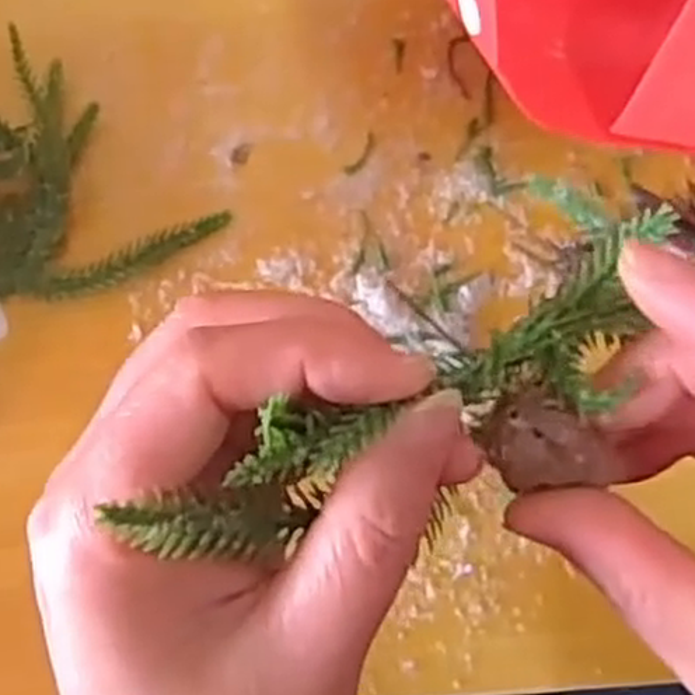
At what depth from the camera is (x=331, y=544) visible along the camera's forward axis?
0.614 ft

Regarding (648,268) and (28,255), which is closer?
(648,268)

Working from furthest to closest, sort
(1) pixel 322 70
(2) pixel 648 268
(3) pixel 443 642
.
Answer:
(1) pixel 322 70 > (3) pixel 443 642 > (2) pixel 648 268

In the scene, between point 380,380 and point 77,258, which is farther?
point 77,258

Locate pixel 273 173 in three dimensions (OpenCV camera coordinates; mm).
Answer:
(-28, -66, 399)

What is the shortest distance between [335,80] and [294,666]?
0.269 meters

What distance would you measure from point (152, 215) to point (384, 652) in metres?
0.175

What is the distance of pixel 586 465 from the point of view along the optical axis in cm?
20.5

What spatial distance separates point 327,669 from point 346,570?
0.059 feet

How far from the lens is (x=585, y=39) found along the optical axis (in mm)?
303

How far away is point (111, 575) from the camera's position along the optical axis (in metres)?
0.181

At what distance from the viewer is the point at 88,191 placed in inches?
15.40

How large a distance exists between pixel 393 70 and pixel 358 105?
20 mm

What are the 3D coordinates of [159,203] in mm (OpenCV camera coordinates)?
(-71, -54, 393)

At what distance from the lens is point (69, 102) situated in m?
0.397

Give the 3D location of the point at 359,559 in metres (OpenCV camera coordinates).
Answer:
(0.002, 0.036, 0.186)

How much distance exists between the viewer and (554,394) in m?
0.201

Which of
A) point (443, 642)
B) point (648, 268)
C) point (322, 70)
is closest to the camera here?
point (648, 268)

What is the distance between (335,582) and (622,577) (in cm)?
5.5

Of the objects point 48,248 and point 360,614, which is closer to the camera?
point 360,614

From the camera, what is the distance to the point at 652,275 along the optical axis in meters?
0.168

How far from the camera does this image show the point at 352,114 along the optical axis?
0.402m

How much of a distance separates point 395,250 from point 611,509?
20.1 centimetres
